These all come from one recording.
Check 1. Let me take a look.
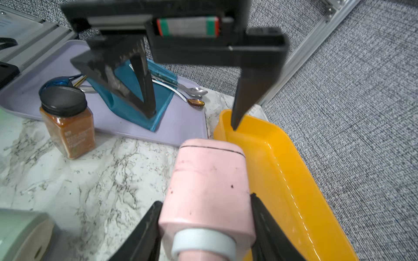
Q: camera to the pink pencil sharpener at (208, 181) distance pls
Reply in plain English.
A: The distance between the lens and the pink pencil sharpener at (208, 181) is 8.6 cm.
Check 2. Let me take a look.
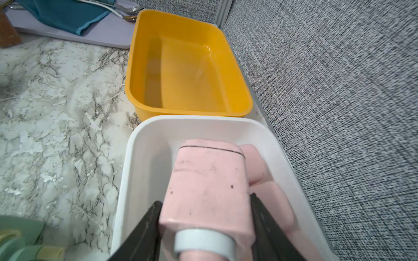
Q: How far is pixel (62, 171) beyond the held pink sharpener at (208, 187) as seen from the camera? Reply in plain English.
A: The extra depth of pixel (62, 171) over the held pink sharpener at (208, 187) is 13.2 cm.
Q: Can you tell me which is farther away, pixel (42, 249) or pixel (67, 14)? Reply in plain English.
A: Looking at pixel (42, 249) and pixel (67, 14), the one further back is pixel (67, 14).
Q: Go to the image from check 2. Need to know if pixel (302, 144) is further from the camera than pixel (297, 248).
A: Yes
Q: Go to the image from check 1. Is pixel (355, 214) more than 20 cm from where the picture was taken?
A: Yes
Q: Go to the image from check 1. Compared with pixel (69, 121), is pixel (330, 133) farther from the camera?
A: Yes
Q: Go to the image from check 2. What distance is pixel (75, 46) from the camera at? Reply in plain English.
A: In camera coordinates, pixel (75, 46) has a depth of 36.4 cm.
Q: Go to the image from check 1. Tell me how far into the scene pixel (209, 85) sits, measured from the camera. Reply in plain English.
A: Looking through the camera, pixel (209, 85) is about 63.5 cm away.
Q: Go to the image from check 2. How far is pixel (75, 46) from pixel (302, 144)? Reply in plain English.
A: Measured in 3D, the distance from pixel (75, 46) to pixel (302, 144) is 60.2 cm.
